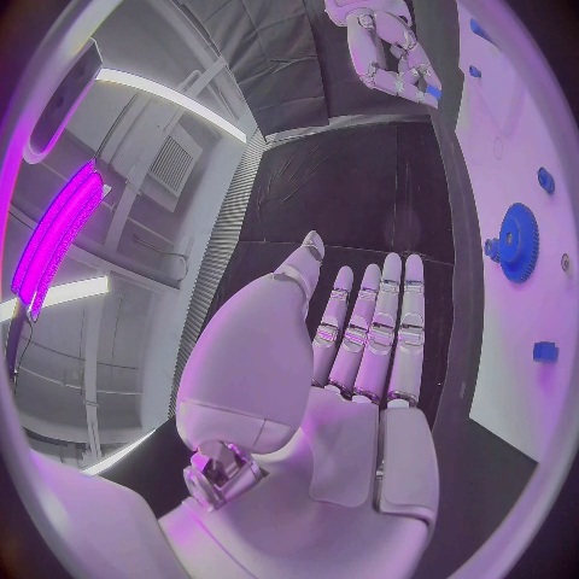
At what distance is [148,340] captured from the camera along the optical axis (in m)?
1.666

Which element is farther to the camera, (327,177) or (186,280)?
(186,280)

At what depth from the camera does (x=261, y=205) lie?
1.252m

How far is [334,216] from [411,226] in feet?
1.380

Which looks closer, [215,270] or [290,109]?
[290,109]

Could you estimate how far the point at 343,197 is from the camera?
2.872 ft

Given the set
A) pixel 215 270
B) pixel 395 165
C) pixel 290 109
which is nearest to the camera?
pixel 395 165

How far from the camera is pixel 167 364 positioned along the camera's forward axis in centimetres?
163.3

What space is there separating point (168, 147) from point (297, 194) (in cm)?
194.1

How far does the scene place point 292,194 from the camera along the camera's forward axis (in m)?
1.093

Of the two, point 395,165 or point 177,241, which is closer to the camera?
point 395,165

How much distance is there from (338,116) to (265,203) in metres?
0.812

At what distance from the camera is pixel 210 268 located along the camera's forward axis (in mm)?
1476

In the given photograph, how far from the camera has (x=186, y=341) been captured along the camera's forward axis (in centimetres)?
147.7

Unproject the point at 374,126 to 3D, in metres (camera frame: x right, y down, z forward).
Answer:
(0.582, -0.926, 0.844)

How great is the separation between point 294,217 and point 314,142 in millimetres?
593

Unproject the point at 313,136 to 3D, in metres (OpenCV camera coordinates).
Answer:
(0.175, -1.021, 1.128)

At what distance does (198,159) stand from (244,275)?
1.875m

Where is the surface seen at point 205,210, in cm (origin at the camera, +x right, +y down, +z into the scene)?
(-107.3, -79.4, 177.8)

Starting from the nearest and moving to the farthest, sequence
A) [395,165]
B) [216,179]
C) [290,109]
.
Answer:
[395,165], [290,109], [216,179]

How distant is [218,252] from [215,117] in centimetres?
119.8

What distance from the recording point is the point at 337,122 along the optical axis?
1.030 m

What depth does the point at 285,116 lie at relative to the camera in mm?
1025
